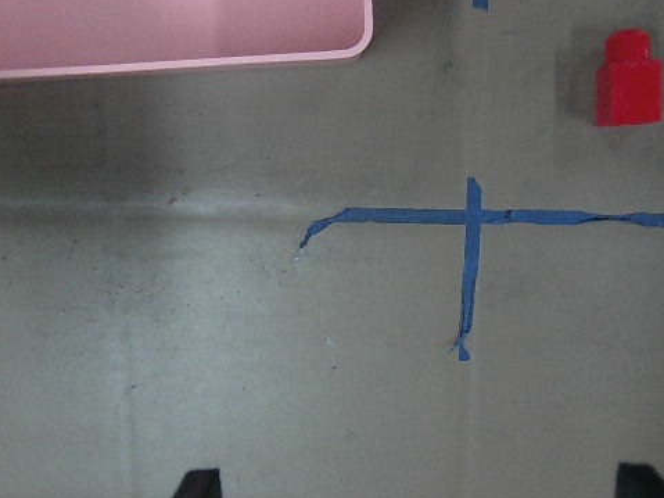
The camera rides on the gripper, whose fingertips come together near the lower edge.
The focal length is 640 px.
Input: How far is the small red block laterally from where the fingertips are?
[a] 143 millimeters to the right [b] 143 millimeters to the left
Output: [a]
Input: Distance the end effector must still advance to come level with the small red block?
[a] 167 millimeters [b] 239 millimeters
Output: [b]
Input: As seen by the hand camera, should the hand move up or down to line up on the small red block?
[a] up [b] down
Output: [a]
